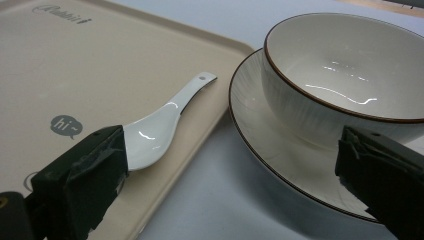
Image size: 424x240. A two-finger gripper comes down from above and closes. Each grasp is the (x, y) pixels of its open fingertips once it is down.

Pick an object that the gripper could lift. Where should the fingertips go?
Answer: [[152, 106], [195, 121]]

